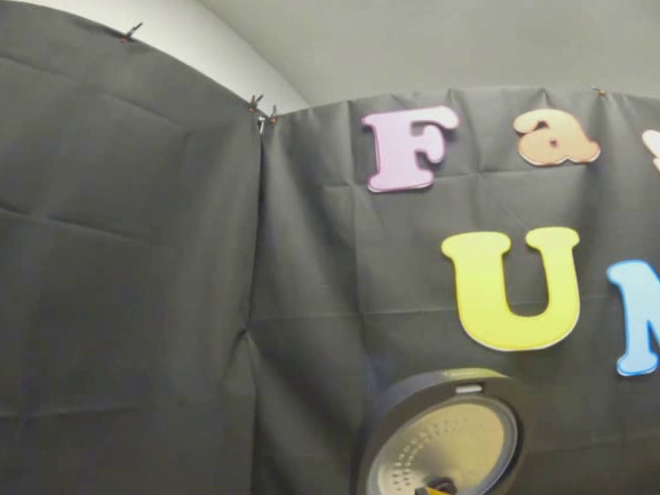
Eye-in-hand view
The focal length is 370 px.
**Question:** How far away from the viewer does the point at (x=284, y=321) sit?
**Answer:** 38.7 inches.

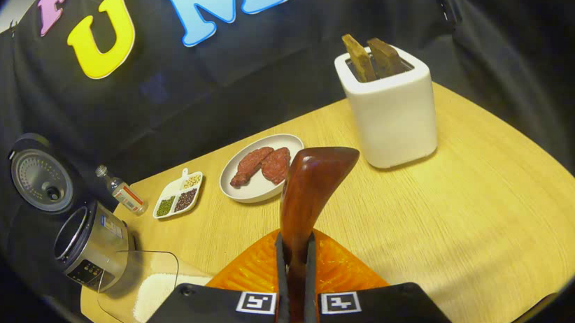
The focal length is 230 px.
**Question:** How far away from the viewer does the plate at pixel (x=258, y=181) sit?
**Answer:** 18.2 inches.

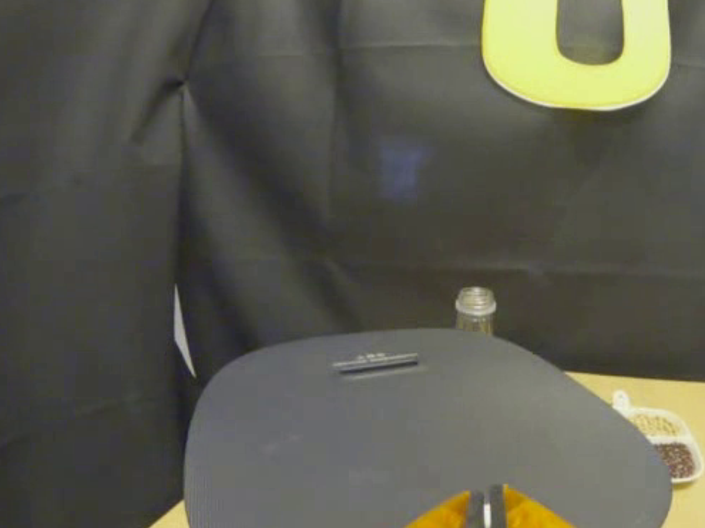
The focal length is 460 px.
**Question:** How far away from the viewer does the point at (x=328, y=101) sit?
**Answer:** 30.0 inches.

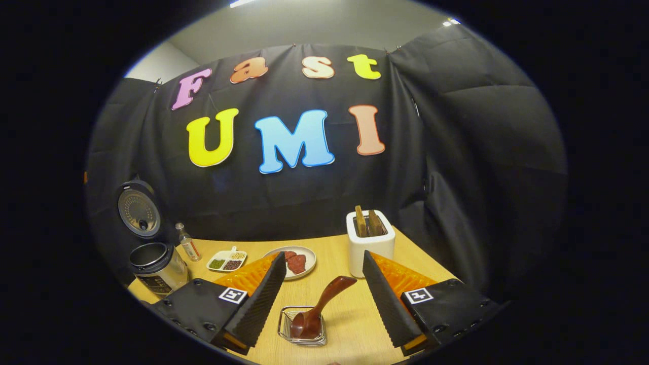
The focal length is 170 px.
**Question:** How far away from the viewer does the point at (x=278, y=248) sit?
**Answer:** 22.4 inches.

